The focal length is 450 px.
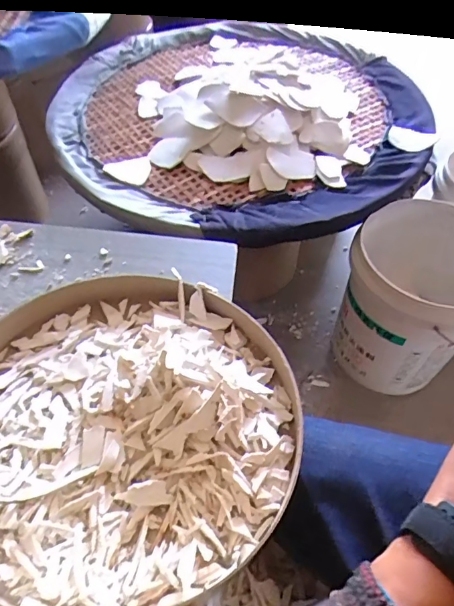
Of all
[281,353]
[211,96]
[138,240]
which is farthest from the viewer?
[211,96]

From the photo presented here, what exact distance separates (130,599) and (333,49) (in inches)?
48.17

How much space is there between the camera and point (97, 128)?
3.451 feet

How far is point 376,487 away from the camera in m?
0.426

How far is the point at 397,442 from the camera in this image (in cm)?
46.5

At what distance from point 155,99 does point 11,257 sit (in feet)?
2.392

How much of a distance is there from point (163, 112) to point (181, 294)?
739mm

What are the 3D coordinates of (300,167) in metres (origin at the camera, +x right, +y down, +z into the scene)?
(0.149, -0.274, 0.919)

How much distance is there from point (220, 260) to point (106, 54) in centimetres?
100.9

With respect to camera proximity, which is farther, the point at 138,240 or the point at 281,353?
the point at 138,240

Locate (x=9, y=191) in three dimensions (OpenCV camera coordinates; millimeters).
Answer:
(-565, -289, 1174)

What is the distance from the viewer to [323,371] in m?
1.047

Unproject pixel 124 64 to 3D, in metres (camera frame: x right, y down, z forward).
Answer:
(-0.286, -0.663, 1.261)

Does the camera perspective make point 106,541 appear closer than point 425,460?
Yes

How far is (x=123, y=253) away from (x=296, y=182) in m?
0.471

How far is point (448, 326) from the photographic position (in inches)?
29.99

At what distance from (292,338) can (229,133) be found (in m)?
0.491

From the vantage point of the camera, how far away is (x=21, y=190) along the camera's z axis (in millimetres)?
1217

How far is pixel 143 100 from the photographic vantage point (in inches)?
43.87

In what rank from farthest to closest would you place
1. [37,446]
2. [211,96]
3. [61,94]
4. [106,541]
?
[61,94] → [211,96] → [37,446] → [106,541]

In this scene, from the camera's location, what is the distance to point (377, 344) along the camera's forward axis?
88.6cm

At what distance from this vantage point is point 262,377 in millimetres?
429
